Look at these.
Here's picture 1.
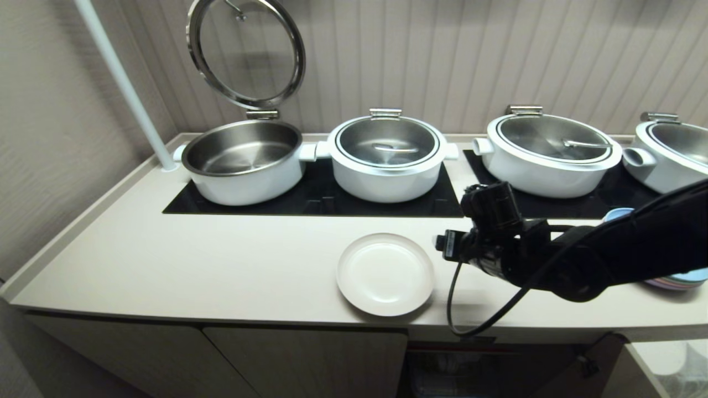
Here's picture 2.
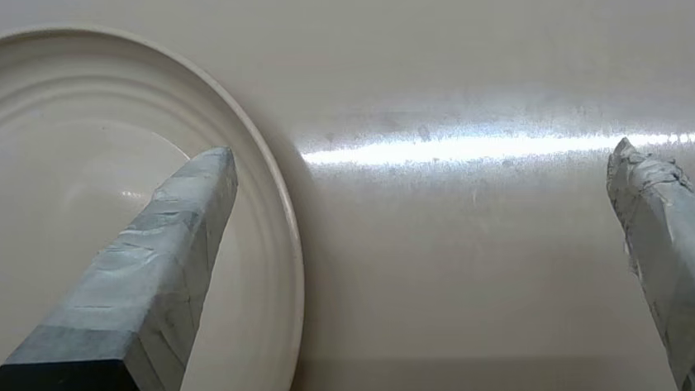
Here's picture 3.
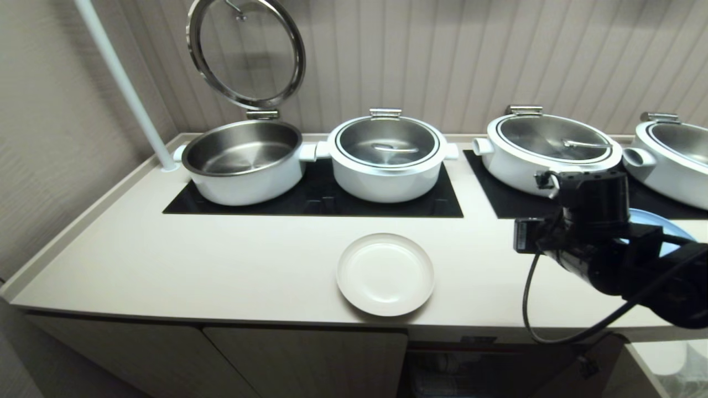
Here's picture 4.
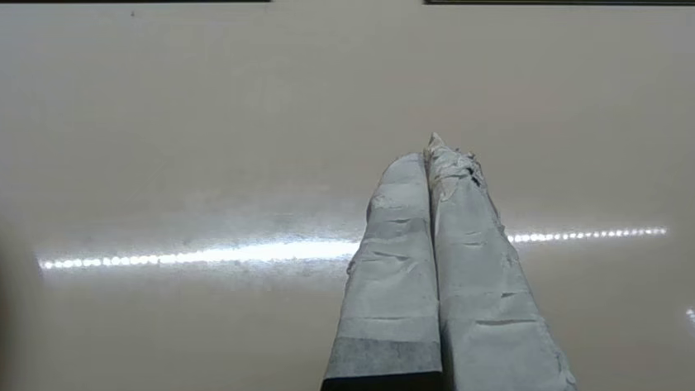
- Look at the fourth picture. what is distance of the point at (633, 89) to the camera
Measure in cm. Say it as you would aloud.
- Thirty centimetres
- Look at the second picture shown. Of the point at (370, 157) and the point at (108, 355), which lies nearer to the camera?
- The point at (108, 355)
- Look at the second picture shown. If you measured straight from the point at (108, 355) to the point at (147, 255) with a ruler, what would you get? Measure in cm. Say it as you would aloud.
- Two centimetres
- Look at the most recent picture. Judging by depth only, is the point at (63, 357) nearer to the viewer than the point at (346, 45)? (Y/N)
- Y
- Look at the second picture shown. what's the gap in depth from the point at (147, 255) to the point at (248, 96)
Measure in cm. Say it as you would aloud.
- Thirteen centimetres
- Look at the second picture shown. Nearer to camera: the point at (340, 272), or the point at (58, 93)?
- The point at (340, 272)
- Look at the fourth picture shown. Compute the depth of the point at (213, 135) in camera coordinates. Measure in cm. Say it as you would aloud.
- Twenty-eight centimetres
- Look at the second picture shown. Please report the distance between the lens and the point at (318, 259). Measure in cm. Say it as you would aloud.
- Twenty-one centimetres
